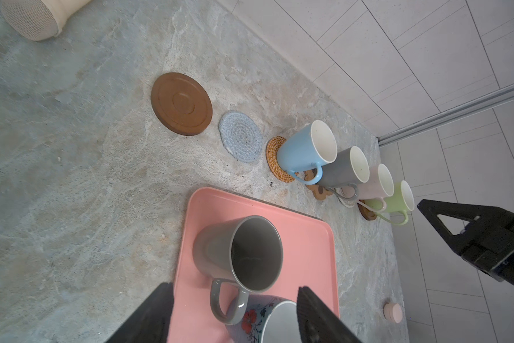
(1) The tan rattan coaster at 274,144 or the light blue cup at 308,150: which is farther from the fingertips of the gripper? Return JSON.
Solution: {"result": "tan rattan coaster"}
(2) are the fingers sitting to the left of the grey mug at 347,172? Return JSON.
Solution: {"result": true}
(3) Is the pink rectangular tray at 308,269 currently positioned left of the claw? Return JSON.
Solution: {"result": false}
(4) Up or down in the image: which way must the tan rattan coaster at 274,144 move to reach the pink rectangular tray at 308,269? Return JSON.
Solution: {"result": "down"}
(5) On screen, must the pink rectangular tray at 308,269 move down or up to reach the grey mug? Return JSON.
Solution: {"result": "up"}
